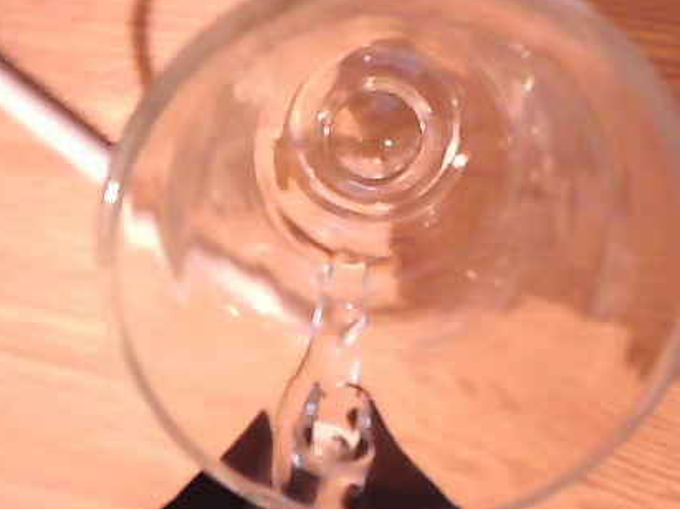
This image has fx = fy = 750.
Report the depth value at pixel (517, 349). Answer: 19.8 centimeters
Which has more distance from the camera: pixel (474, 73) or pixel (100, 493)? Answer: Pixel (100, 493)
pixel (277, 260) further from lens than pixel (378, 493)
Yes or no? Answer: Yes
At what distance from the camera does pixel (626, 304) appear? Answer: 19.3 centimeters
Estimate depth: pixel (558, 205). Answer: 18.9 centimeters
Please compute the straight-line distance between pixel (100, 493) and pixel (558, 205). Answer: 15.9 centimeters
